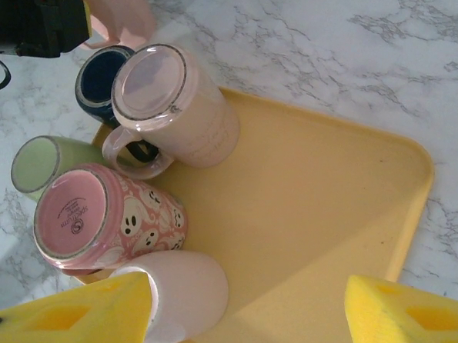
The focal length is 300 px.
> Which direction, right or left as seen in the image, should the pale pink mug at [188, 292] be nudged to get it closer to the green mug at [42, 165]?
Left
> Someone told to hand over the right one of the ghost-patterned pink mug at [108, 215] and the pale pink mug at [188, 292], as seen in this photo, gives the ghost-patterned pink mug at [108, 215]. Was that wrong?
Yes
> Swinging the camera left or right would put the green mug at [42, 165] farther from the centre of view. Which is it?
Right
> Suppose a check flags an error unless the navy mug at [100, 81] sits right of the gripper from the camera's view. Would the check pass?
No
> If this photo were flipped upside down, would the green mug at [42, 165] appear above the navy mug at [100, 81]?
Yes
